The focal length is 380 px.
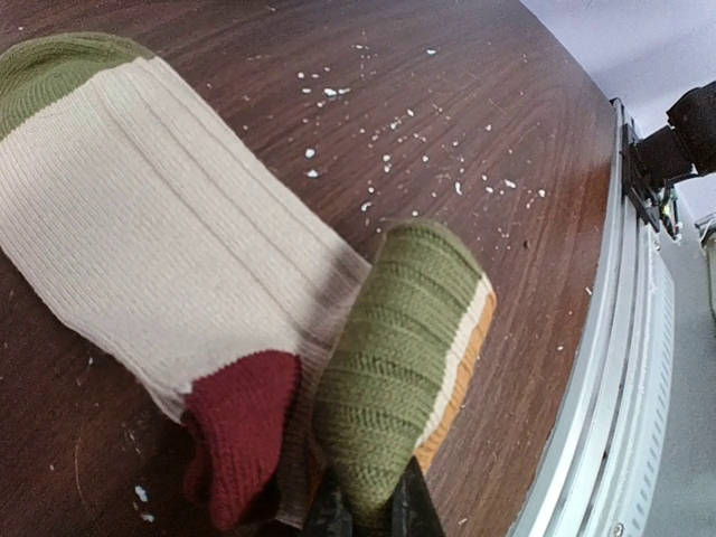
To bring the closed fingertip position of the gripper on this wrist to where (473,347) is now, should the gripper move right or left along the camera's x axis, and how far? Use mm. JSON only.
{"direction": "right", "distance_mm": 28}

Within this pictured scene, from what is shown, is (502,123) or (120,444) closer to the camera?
(120,444)

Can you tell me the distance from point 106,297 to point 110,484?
51 mm

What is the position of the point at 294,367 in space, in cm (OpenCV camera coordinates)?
(-1.8, 2.2, 9.0)

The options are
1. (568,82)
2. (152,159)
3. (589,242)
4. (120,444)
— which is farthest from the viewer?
(568,82)

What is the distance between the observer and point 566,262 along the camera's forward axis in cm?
20.5

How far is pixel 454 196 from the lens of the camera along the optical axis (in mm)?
171

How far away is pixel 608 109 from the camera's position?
407 millimetres

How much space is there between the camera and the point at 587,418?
171 millimetres

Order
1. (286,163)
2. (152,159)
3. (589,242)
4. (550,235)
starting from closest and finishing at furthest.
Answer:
(152,159), (286,163), (550,235), (589,242)

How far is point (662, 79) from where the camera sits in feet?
1.385

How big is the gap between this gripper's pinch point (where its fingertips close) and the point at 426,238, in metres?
0.064

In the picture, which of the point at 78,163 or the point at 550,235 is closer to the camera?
the point at 78,163

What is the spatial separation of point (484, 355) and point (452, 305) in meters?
0.066

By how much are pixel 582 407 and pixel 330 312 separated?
0.493 feet

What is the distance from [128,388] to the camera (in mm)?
85

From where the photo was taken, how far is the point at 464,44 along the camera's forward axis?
24.3 centimetres

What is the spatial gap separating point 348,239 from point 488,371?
0.078 metres

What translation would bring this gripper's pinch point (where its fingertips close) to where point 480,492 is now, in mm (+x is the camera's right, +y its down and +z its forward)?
(43, 31, 33)

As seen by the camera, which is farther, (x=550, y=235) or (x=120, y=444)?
(x=550, y=235)

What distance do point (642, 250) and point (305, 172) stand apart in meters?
0.318

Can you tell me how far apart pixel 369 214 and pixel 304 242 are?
0.113 ft

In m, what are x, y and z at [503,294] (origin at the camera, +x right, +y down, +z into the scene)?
(0.063, 0.007, 0.166)

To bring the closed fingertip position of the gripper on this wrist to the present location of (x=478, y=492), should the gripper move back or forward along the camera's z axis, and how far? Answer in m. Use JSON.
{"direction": "forward", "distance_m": 0.032}

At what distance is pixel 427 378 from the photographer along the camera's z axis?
0.274ft

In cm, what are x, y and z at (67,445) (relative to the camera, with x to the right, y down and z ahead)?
(-8.0, 4.4, 7.1)

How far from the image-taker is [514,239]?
0.184 meters
